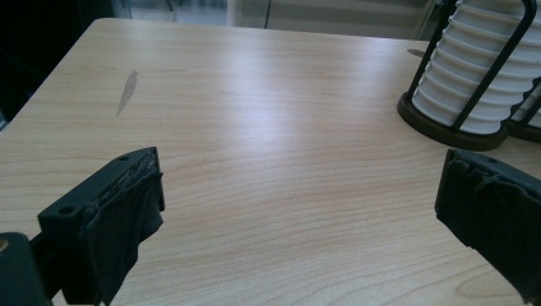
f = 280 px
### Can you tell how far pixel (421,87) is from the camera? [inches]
~11.1 inches

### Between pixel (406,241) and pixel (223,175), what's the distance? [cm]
~12.5 centimeters

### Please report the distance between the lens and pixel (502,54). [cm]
~21.1 centimeters

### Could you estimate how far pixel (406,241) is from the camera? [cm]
~17.0 centimeters

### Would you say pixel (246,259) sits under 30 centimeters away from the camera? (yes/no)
Yes

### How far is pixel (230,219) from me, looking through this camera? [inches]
~6.5 inches

